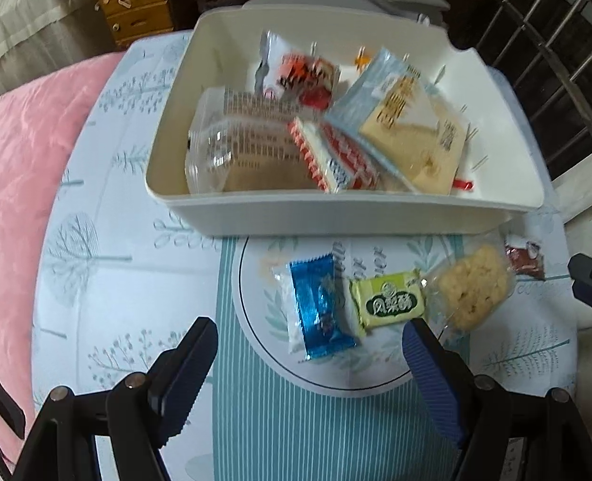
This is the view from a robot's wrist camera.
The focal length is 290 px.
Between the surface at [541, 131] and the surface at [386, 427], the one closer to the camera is the surface at [386, 427].
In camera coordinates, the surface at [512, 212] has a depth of 16.9 centimeters.
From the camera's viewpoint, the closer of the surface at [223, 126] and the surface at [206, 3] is the surface at [223, 126].
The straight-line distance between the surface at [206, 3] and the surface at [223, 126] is 138.1 centimeters.
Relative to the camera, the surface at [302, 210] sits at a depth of 17.5 centimeters.
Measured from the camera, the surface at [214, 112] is 19.0 centimeters away.
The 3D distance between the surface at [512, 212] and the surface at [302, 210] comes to 15.2 centimeters.
